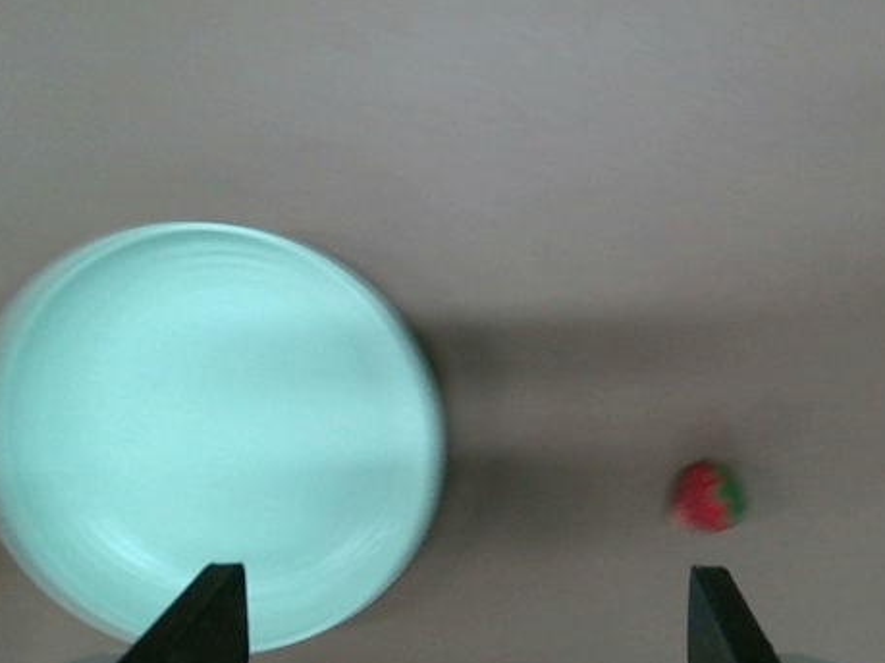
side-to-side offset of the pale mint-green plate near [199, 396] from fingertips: Left by 0.137m
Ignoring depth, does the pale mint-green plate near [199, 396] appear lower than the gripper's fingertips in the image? No
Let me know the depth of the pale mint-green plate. 0.344m
